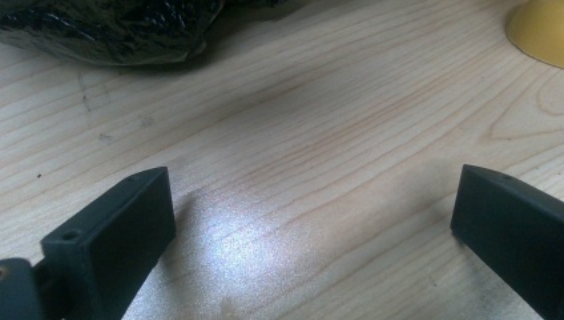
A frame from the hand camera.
Say whether pixel <115, 262> sits closer to the lens than pixel <515, 38> does.
A: No
B: Yes
B
Camera distance of pixel <266, 255>?
A: 4.4 cm
B: 9.5 cm
B
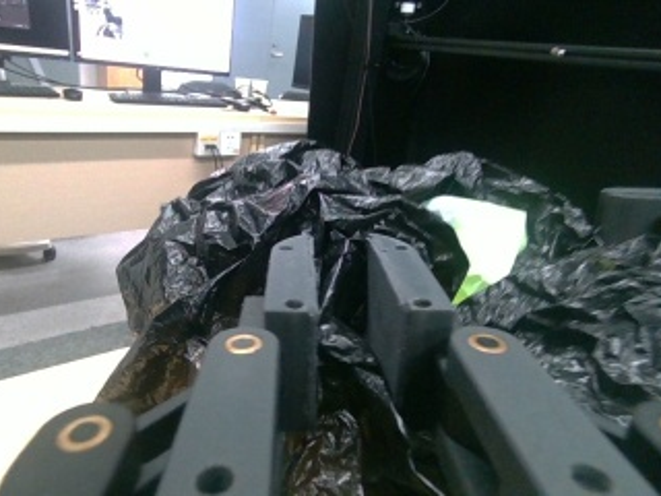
Say whether pixel <65, 27> sits closer to the lens than pixel <15, 404> does.
A: Yes
B: No
B
Camera distance of pixel <403, 317>?
A: 4.0 cm
B: 7.9 cm
B
